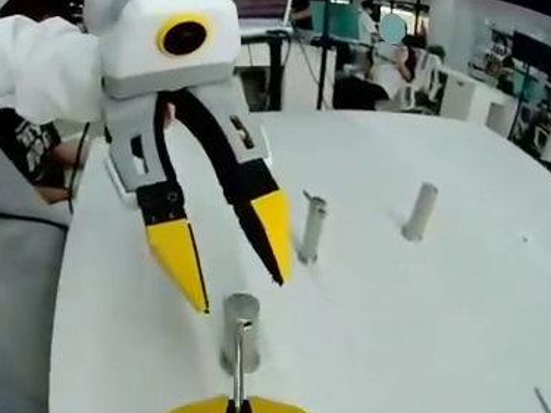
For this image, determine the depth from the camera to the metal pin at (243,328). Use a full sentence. The camera sees the metal pin at (243,328) at a depth of 154 mm.
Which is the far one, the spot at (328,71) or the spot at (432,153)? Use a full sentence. Of the two, the spot at (328,71) and the spot at (432,153), the farther is the spot at (328,71).
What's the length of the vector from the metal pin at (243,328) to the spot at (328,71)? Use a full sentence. A string stretched from the metal pin at (243,328) to the spot at (328,71) would measure 2252 mm.
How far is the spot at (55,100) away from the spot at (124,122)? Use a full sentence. A straight line from the spot at (55,100) to the spot at (124,122) would be 96 mm long.
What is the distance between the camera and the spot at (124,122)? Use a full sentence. The spot at (124,122) is at a depth of 156 mm.
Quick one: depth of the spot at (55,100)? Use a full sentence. The spot at (55,100) has a depth from the camera of 187 mm.
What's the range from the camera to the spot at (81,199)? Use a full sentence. The distance between the lens and the spot at (81,199) is 349 mm.
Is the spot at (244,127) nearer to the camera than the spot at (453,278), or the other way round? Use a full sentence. Of the two, the spot at (453,278) and the spot at (244,127), the one nearest the camera is the spot at (244,127).
